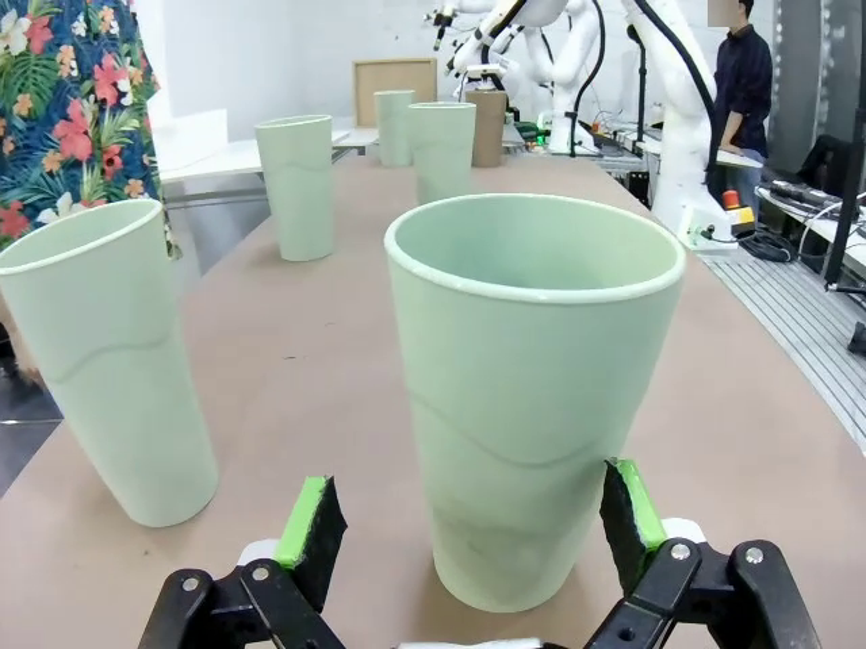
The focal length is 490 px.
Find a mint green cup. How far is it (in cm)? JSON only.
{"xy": [536, 300], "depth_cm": 10.5}
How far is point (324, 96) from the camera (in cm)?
352.0
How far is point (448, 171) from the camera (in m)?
0.606
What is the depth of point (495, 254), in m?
0.188
